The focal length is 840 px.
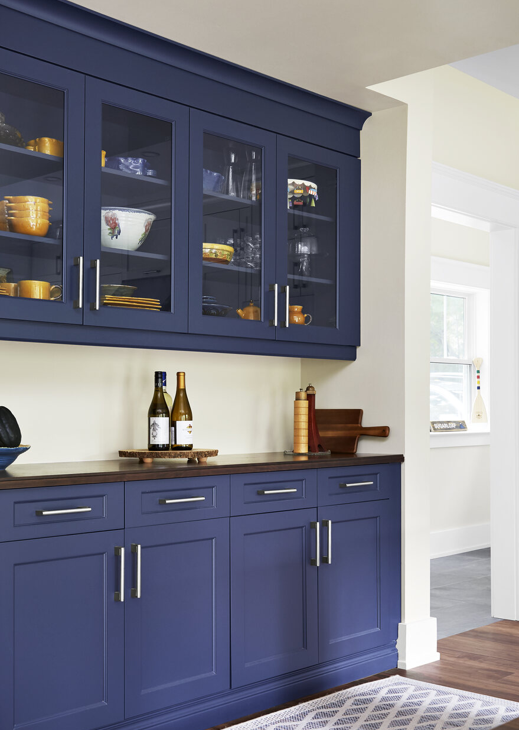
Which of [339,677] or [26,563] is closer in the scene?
[26,563]

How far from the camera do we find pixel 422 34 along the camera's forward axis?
304 centimetres

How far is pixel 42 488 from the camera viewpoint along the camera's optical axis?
97.6 inches

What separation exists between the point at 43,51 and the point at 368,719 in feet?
8.25

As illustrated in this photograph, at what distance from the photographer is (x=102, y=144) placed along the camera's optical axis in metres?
2.91

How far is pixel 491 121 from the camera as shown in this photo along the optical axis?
4683 mm

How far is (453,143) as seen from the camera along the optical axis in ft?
14.5

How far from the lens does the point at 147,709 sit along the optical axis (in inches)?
107

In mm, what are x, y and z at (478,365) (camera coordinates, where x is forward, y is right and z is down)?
(7256, 1895, 6)

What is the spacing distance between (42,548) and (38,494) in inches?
6.3

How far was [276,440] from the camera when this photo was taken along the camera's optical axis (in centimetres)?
400

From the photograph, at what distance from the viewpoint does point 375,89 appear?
3.60m

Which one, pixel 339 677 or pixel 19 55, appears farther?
pixel 339 677

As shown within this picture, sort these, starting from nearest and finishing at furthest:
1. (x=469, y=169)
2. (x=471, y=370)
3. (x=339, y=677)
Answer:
1. (x=339, y=677)
2. (x=469, y=169)
3. (x=471, y=370)

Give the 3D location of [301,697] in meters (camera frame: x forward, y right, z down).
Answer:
(3.27, 0.16, 1.31)

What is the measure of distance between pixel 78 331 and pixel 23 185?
50 cm

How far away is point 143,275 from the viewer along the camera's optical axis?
302 centimetres

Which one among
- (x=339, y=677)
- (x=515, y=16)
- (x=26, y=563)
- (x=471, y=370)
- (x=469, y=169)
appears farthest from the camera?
(x=471, y=370)

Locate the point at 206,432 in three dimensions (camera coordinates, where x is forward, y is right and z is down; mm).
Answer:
(3657, -230, 293)

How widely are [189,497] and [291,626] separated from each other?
2.46 ft

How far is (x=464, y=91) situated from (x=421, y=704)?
310 centimetres

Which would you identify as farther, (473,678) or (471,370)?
(471,370)

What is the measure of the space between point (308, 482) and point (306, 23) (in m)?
1.69
